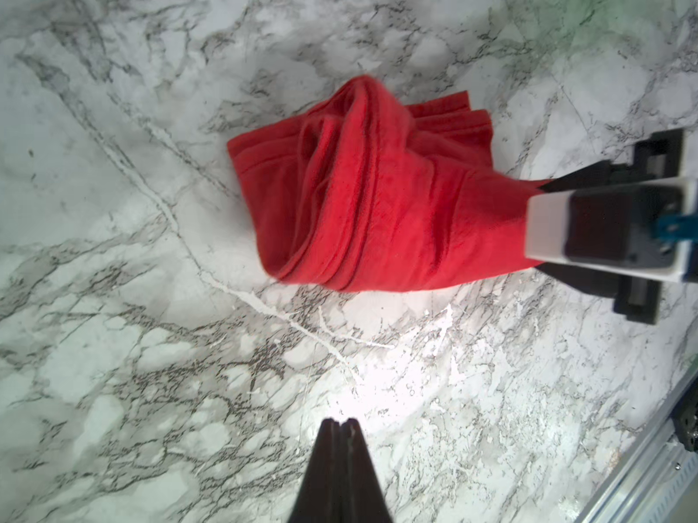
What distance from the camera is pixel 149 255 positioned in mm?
189

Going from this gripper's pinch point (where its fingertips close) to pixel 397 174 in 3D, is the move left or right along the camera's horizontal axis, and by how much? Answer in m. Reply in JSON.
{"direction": "right", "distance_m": 0.031}

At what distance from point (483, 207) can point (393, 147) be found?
0.063 metres

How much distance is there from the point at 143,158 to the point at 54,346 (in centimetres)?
12.3

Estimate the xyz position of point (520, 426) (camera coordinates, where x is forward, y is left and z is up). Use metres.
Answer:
(0.323, -0.185, -0.167)

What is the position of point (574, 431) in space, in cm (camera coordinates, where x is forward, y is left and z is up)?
(35.8, -26.7, -19.0)

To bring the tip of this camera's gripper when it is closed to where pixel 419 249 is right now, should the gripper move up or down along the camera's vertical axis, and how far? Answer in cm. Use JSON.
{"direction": "up", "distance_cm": 5.9}

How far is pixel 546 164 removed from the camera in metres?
0.327

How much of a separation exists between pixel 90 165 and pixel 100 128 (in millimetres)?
23

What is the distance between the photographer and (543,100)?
0.322m

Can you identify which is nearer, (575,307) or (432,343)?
(432,343)

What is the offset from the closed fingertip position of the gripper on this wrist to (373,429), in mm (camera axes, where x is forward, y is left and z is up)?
(162, -26, -86)

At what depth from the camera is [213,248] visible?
204 millimetres

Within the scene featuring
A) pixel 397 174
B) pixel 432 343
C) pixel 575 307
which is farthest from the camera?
pixel 575 307

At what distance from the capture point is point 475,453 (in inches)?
11.84

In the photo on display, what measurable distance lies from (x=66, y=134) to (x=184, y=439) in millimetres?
201

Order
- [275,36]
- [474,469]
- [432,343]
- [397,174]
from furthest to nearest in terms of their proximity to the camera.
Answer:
[474,469] → [432,343] → [275,36] → [397,174]

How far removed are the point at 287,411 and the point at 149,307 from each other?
125 millimetres

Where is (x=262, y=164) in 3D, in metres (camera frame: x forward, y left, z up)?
(0.190, 0.057, 0.060)

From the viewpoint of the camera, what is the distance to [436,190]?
176mm

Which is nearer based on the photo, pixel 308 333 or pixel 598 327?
pixel 308 333

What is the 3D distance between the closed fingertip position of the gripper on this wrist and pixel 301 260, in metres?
0.083

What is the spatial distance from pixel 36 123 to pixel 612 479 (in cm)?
66.4

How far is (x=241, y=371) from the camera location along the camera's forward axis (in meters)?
0.213

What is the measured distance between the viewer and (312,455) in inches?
2.96

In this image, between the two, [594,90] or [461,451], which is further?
[594,90]

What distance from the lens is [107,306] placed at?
18.1 centimetres
